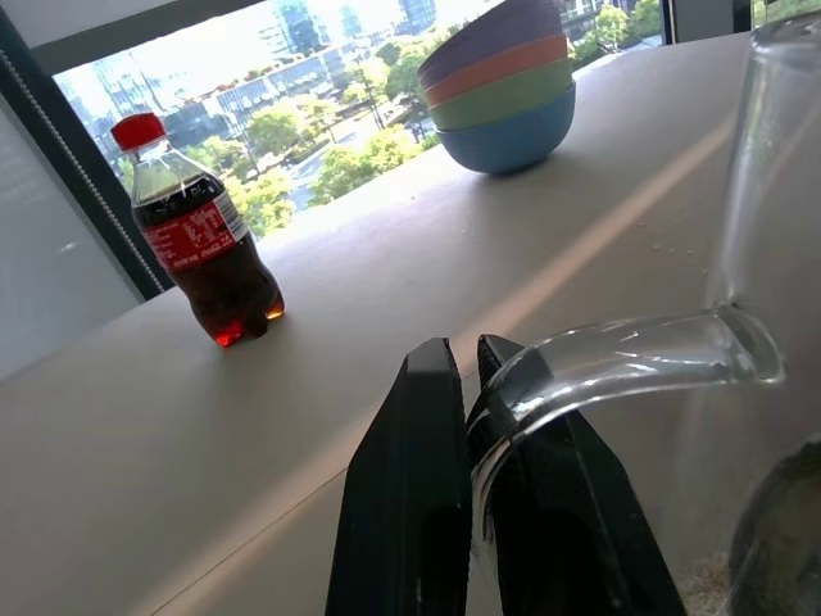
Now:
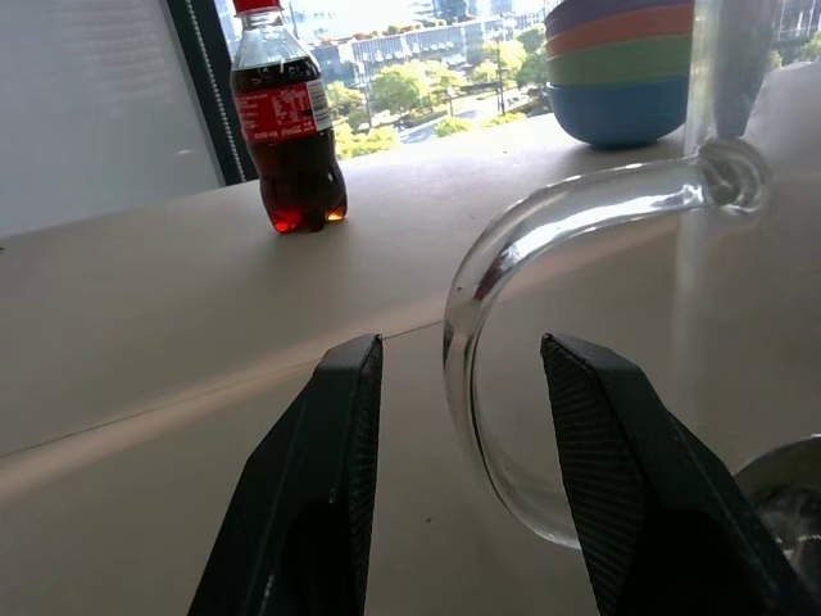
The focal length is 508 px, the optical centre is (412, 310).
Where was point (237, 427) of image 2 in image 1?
[280, 606]
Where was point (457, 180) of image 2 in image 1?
[376, 239]
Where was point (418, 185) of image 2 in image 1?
[341, 252]
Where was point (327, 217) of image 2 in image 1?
[267, 318]
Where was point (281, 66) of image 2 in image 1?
[183, 191]
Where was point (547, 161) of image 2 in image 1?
[455, 199]
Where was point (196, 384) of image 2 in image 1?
[215, 563]
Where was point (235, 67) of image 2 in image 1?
[135, 203]
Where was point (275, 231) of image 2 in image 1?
[217, 346]
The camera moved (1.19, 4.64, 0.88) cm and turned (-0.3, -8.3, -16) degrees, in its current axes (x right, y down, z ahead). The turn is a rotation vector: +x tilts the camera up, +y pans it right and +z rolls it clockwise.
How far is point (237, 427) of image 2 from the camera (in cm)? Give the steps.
In image 1: (280, 606)
Lens distortion: small
With the camera's turn undone = (280, 606) rotated by (0.3, 8.3, 16) degrees = (283, 556)
Shift in y = 556 − 427 = 129 px
Pixels from centre = 556 − 310 = 246 px
Depth = (focal length × move down − pixels from centre × move ahead) / shift = (508 × 4.64 − 246 × 0.88) / 129 = (2357.12 − 216.48) / 129 = 2140.64 / 129 = 16.6 cm
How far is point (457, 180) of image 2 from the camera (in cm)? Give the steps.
In image 1: (376, 239)
Lens distortion: small
With the camera's turn undone = (376, 239) rotated by (0.3, 8.3, 16) degrees = (470, 239)
Shift in y = 239 − 180 = 59 px
Pixels from centre = 239 − 310 = -71 px
Depth = (focal length × move down − pixels from centre × move ahead) / shift = (508 × 4.64 − (-71) × 0.88) / 59 = (2357.12 − (-62.48)) / 59 = 2419.6 / 59 = 41.0 cm
